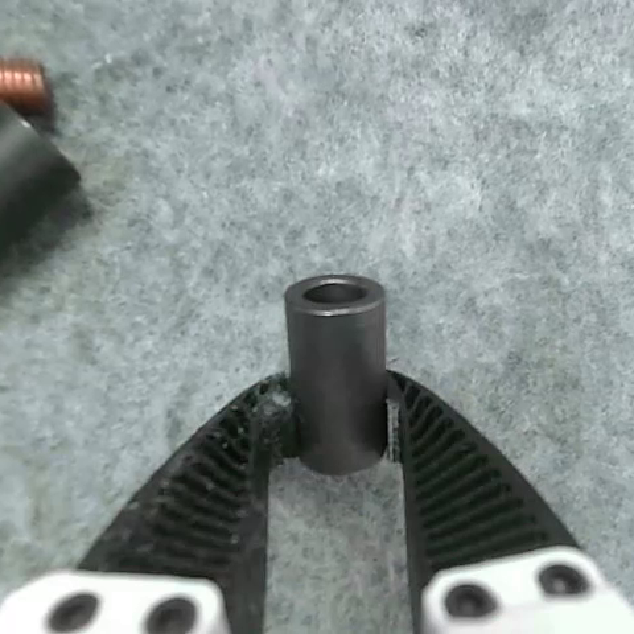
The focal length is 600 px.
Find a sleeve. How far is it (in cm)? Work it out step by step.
Pixel: (337, 377)
Edge pixels: (333, 274), (343, 474)
Span in the image = √((343 - 333)² + (474 - 274)²) = 200 px
Physical span ≈ 3.9 cm
Depth = focal length × physical span / span in the image = 600 × 3.9 / 200 = 11.7 cm
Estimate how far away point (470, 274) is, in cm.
14.9
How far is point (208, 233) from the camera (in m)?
0.12
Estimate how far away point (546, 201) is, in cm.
15.8
